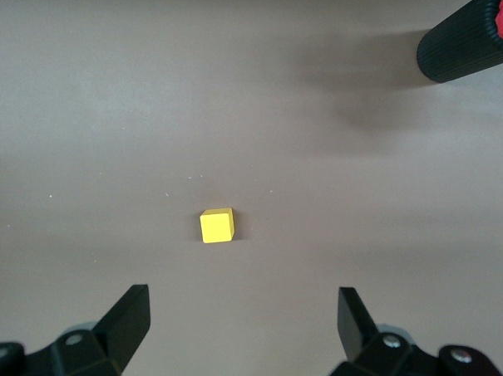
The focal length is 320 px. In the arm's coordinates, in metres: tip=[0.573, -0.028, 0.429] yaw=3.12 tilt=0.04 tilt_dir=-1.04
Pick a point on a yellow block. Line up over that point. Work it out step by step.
Yellow block: at (217, 220)
Going straight down, the gripper lands at: (264, 191)
Error right in the image ≈ -0.080 m
Error up in the image ≈ -0.044 m
Image right, in the arm's axes = (cos(yaw), sin(yaw)) = (cos(3.12), sin(3.12)) = (-1.000, 0.022)
Image up, in the arm's axes = (-sin(yaw), cos(yaw)) = (-0.022, -1.000)
Move = error right · image right + error up · image up = -0.080 · (-1.000, 0.022) + (-0.044) · (-0.022, -1.000) = (0.081, 0.042) m
New position = tip + move = (0.573, -0.028) + (0.081, 0.042) = (0.654, 0.014) m
Length of the move = √(0.081² + 0.042²) = 0.091 m
Lined up before moving (within 0.02 m)? 0.091 ≥ 0.02, so no
